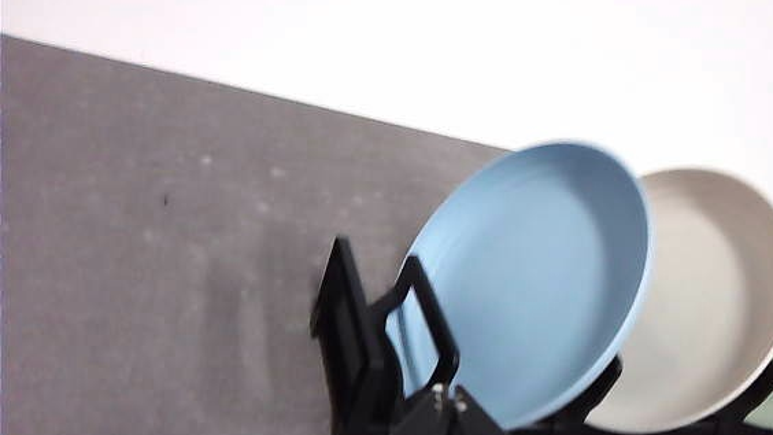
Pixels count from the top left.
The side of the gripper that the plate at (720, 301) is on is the right.
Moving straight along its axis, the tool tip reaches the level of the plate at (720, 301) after 27.4 cm.
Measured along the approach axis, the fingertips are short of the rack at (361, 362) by 18.8 cm.
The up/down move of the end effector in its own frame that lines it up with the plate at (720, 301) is 8.8 cm down.
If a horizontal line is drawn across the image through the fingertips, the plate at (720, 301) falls above it.
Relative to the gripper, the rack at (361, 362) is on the left.
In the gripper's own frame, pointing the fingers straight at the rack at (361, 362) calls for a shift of 4.8 cm left and 9.0 cm down.
